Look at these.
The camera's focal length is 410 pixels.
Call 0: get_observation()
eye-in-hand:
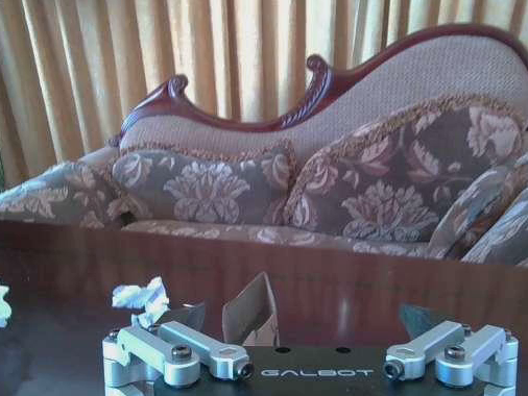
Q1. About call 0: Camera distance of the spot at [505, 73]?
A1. ~1.38 metres

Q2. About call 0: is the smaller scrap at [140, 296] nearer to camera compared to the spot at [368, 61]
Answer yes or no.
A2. yes

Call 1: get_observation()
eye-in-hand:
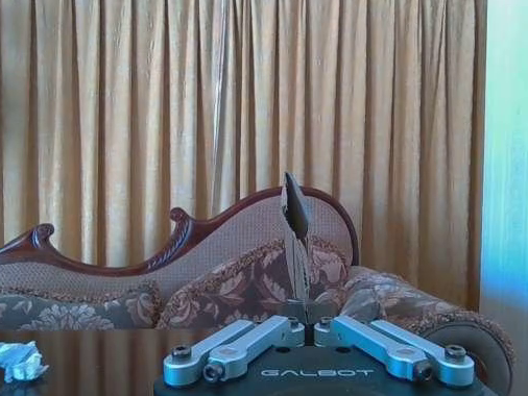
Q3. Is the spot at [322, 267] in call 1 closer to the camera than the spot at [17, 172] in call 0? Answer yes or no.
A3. yes

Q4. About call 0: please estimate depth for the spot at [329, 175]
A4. ~1.38 metres

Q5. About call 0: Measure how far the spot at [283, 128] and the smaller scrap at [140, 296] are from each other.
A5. ~1.34 metres

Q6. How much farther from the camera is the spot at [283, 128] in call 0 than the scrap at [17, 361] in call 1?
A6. 1.20 metres

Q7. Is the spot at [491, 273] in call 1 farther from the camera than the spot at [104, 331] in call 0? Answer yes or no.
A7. yes

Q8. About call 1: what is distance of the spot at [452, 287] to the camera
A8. ~2.48 metres

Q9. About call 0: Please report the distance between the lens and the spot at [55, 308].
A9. ~0.41 metres

